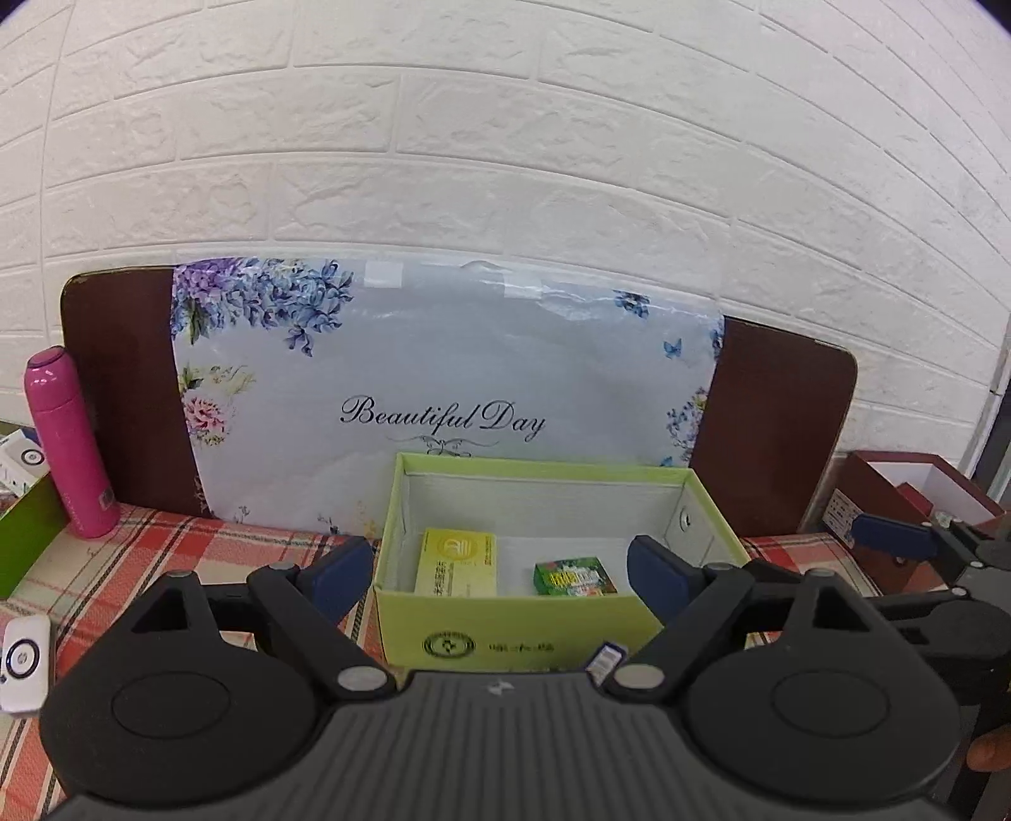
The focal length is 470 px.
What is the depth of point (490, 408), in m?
0.391
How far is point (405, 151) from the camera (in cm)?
31.3
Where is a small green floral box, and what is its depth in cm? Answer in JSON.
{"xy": [574, 576], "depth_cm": 38.5}
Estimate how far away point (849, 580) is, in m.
0.412
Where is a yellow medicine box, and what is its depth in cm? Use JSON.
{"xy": [459, 561], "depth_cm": 39.0}
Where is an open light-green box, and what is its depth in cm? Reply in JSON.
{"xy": [506, 638], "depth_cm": 29.4}
